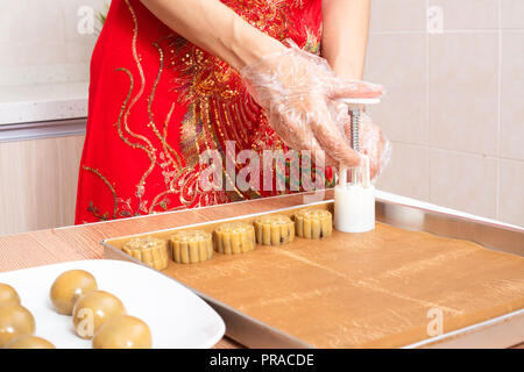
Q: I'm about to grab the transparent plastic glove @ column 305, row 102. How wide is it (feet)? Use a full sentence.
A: From the image, the width of the transparent plastic glove @ column 305, row 102 is estimated at 0.3 feet.
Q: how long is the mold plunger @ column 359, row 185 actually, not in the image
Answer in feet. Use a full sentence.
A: The longest side of the mold plunger @ column 359, row 185 is approximately 0.5 feet.
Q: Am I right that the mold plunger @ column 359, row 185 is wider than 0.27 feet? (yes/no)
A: no
